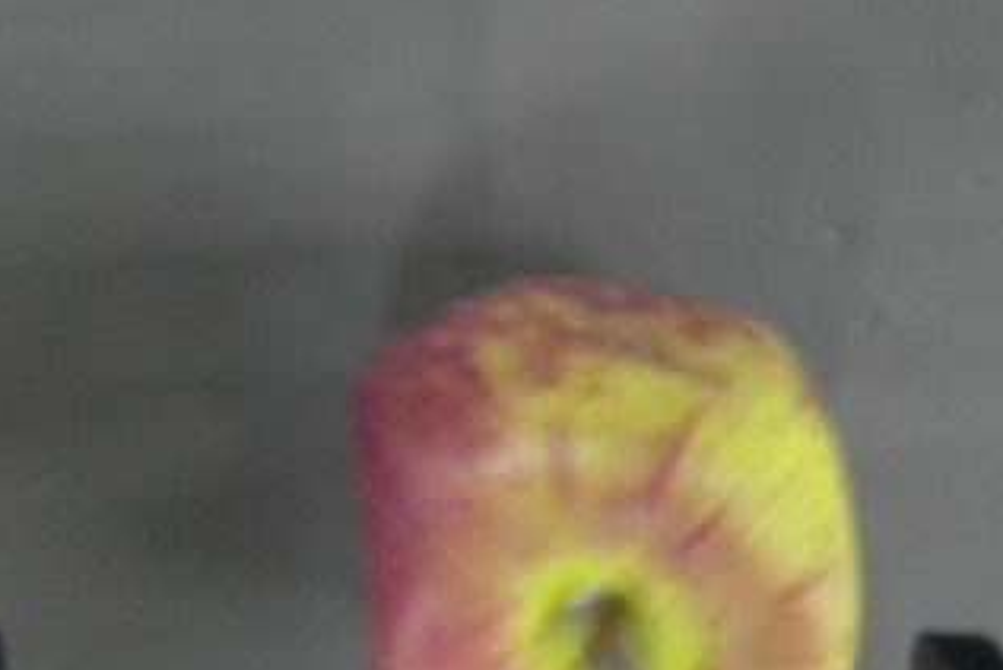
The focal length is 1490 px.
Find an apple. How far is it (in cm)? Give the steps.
Pixel: (601, 477)
Edge pixels: (368, 587), (855, 553)
Span in pixels = √((855 - 368)² + (587 - 553)²) = 488 px
Actual span ≈ 4.4 cm
Distance = focal length × actual span / span in pixels = 1490 × 4.4 / 488 = 13.4 cm
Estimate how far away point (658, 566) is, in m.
0.129
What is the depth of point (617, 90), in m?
0.183
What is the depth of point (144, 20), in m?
0.181
